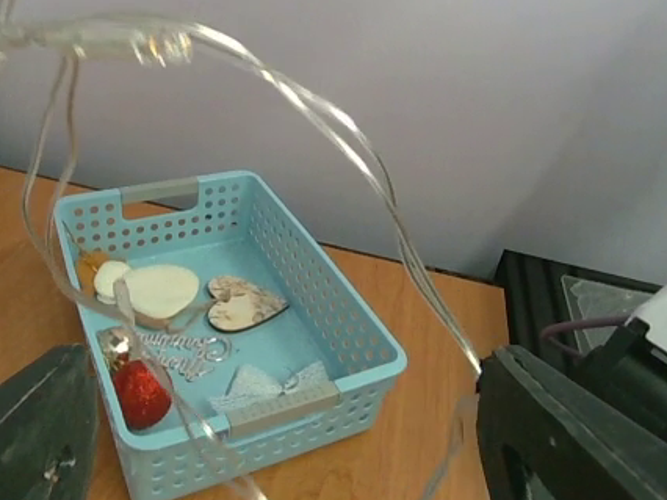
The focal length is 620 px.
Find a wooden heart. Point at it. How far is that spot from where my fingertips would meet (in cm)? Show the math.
Where the fingertips would meet: at (288, 389), depth: about 9.5 cm
Wooden heart: at (245, 304), depth: about 58.6 cm
Forward = object depth - fingertip depth = 58.6 - 9.5 = 49.1 cm
Right of the fingertips: about -3.5 cm
Down from the fingertips: about 9.9 cm
Straight-line distance = sqrt(forward^2 + right^2 + down^2) = sqrt(49.1^2 + (-3.5)^2 + 9.9^2) = 50.2 cm
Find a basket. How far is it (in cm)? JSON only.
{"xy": [234, 229], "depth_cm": 67.6}
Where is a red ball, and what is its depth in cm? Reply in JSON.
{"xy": [144, 398], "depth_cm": 44.2}
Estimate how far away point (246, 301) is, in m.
0.591
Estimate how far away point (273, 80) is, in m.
0.694
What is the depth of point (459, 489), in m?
0.448
